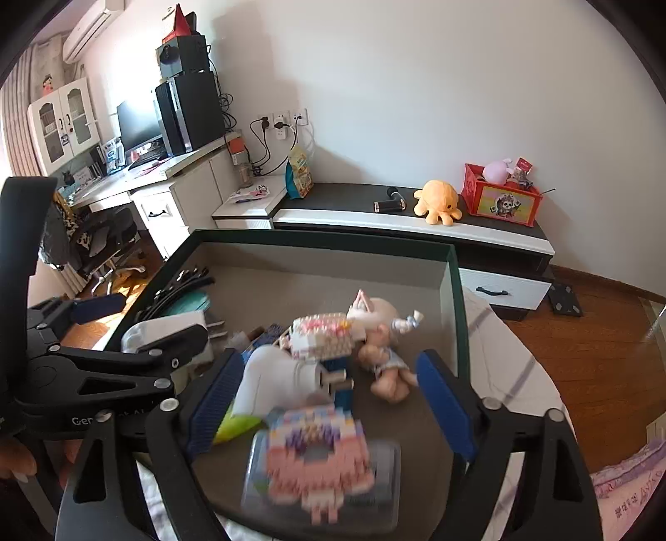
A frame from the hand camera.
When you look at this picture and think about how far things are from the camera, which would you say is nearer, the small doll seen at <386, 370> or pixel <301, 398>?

pixel <301, 398>

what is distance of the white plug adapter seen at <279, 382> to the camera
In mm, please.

138 mm

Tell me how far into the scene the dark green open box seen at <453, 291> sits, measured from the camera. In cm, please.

18.4 cm

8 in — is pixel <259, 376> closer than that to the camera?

yes

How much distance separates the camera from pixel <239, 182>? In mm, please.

1165 mm

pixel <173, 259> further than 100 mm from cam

yes

